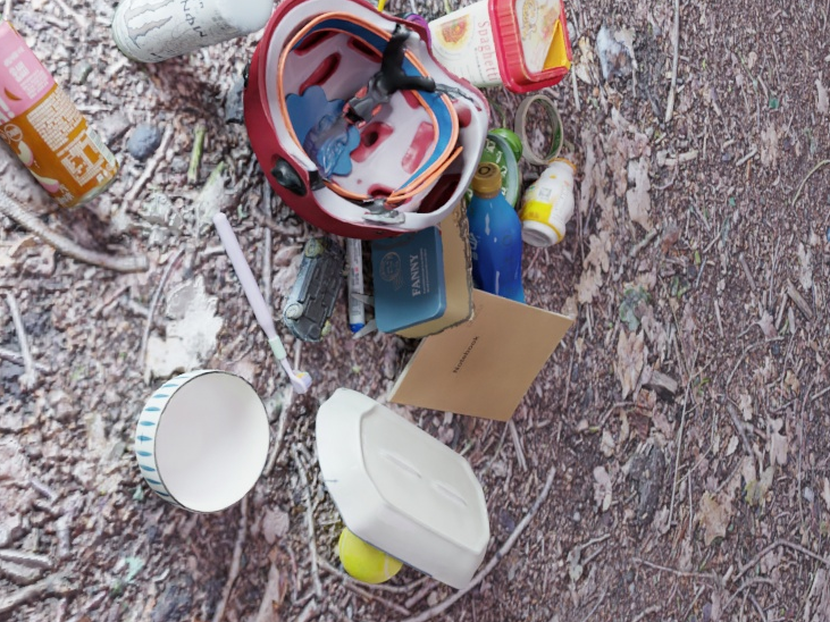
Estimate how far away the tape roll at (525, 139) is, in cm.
128.0
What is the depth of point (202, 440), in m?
0.837
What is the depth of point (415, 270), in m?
1.008
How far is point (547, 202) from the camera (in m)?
1.214
